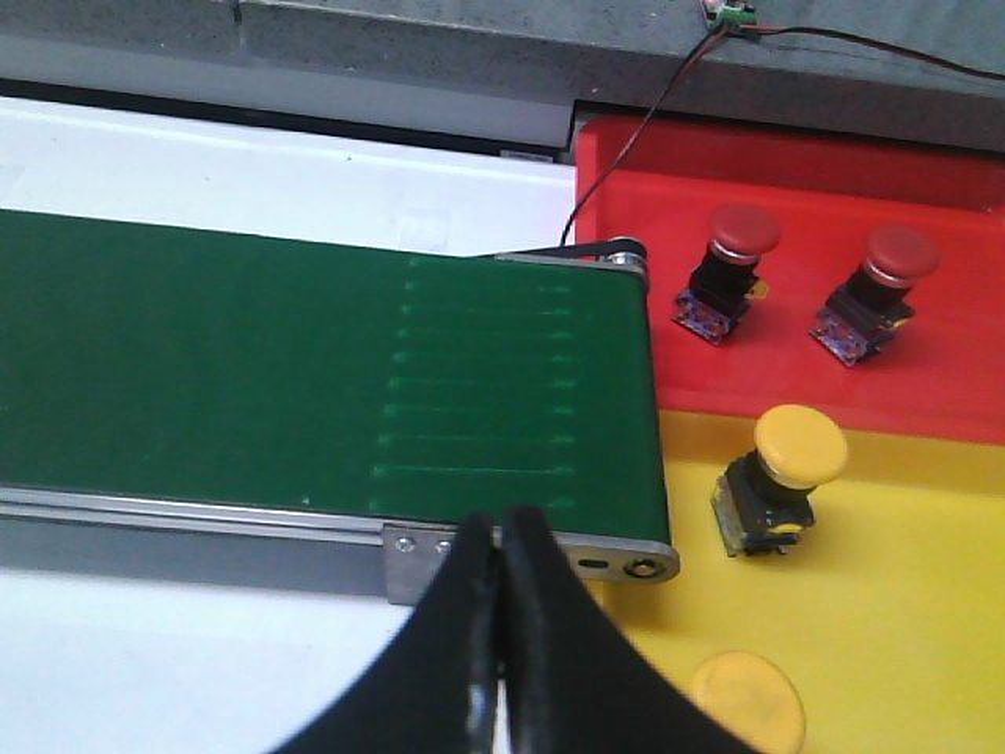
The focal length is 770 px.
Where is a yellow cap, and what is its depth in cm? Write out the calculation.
Pixel: (801, 443)
Edges: (785, 404), (817, 484)
Apparent size = sqrt((817 - 785)^2 + (484 - 404)^2) = 86 px
True size: about 3.6 cm
Distance from the camera = focal length * true size / apparent size = 770 * 3.6 / 86 = 32.2 cm
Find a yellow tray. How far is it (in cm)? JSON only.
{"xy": [881, 613], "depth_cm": 35.2}
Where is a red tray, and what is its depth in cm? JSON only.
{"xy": [936, 380], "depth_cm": 44.6}
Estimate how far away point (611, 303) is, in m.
0.37
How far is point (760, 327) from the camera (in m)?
0.46
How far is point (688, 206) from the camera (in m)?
0.54
